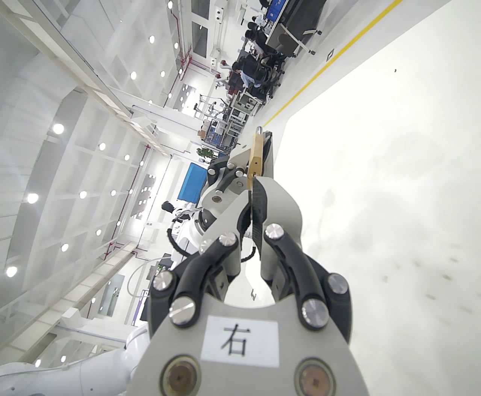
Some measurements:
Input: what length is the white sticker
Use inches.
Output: 1.0 in
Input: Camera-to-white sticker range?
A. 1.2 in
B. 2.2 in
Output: B.
